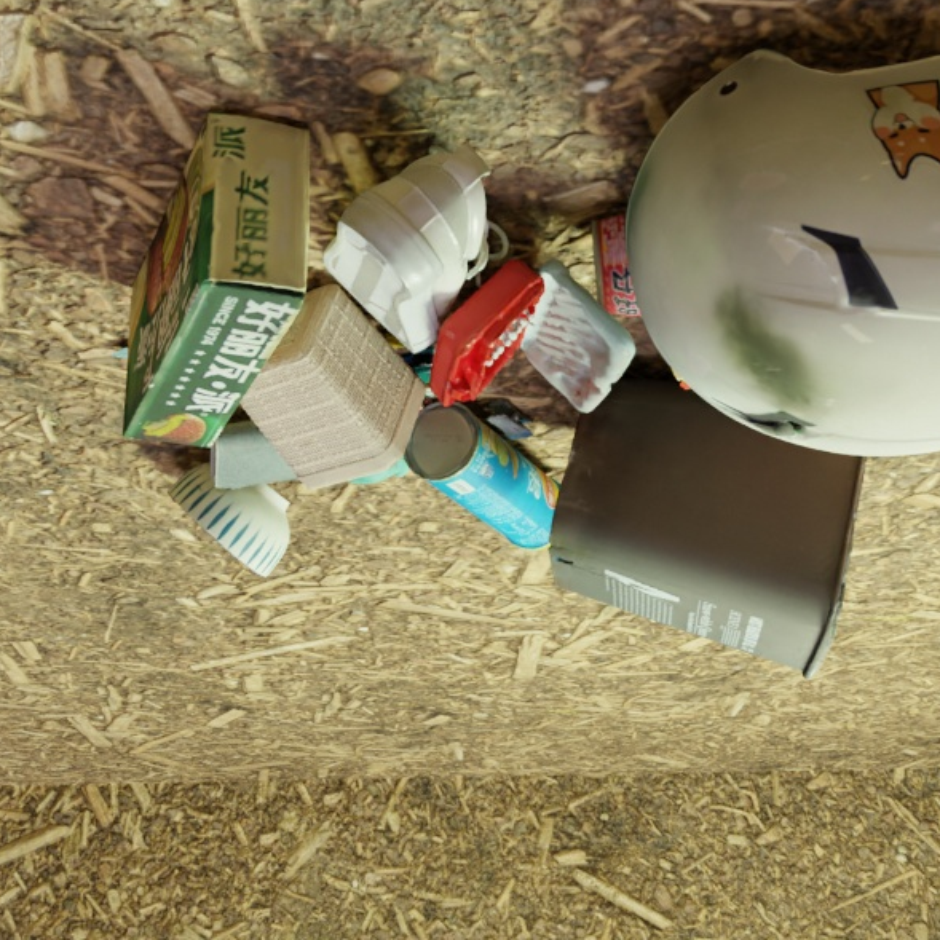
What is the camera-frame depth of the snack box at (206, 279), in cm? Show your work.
Edge pixels: (250, 116), (193, 446)
Actual size across the line of sight ~ 20.7 cm
Size in pixels = sqrt((250 - 193)**2 + (446 - 116)**2) = 335 px
Focal length ~ 1460 px
Distance from the camera = focal length * actual size / size in pixels = 1460 * 20.7 / 335 = 90.2 cm
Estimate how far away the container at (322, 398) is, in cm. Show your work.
Edge pixels: (286, 331), (394, 462)
Actual size across the line of sight ~ 11.9 cm
Size in pixels = sqrt((394 - 286)**2 + (462 - 331)**2) = 170 px
Distance from the camera = focal length * actual size / size in pixels = 1460 * 11.9 / 170 = 102.2 cm
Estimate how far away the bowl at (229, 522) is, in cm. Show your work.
Edge pixels: (185, 474), (281, 558)
Actual size across the line of sight ~ 11.3 cm
Size in pixels = sqrt((281 - 185)**2 + (558 - 474)**2) = 128 px
Distance from the camera = focal length * actual size / size in pixels = 1460 * 11.3 / 128 = 128.9 cm
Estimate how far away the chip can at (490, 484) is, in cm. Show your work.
Edge pixels: (415, 422), (552, 520)
Actual size across the line of sight ~ 14.6 cm
Size in pixels = sqrt((552 - 415)**2 + (520 - 422)**2) = 168 px
Distance from the camera = focal length * actual size / size in pixels = 1460 * 14.6 / 168 = 126.9 cm
